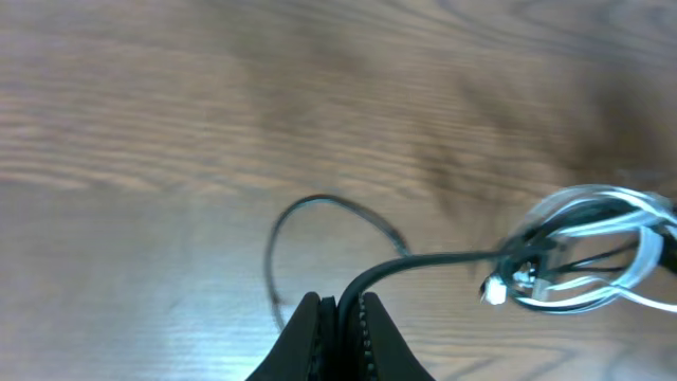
camera to the point at (637, 295) distance pls
I need it in m. A rough figure will do. Reply in plain English. -> Somewhere near 0.44 metres.
camera to the point at (70, 224) distance pls
I need it in m. A rough figure will do. Reply in plain English. -> Somewhere near 0.31 metres.
camera to the point at (630, 51) distance pls
I need it in m. A rough figure will do. Reply in plain English. -> Somewhere near 0.47 metres.
camera to the point at (323, 16) distance pls
I need it in m. A rough figure will do. Reply in plain English. -> Somewhere near 0.38 metres.
camera to the point at (532, 204) distance pls
I need it in m. A rough figure will do. Reply in plain English. -> Somewhere near 0.42 metres.
camera to the point at (304, 230) distance pls
I need it in m. A rough figure will do. Reply in plain English. -> Somewhere near 0.36 metres.
Tell me how far into the scene the point at (490, 151) sits, measured from the camera. I need it in m. A rough figure will do. Reply in plain English. -> It's about 0.41 metres away.
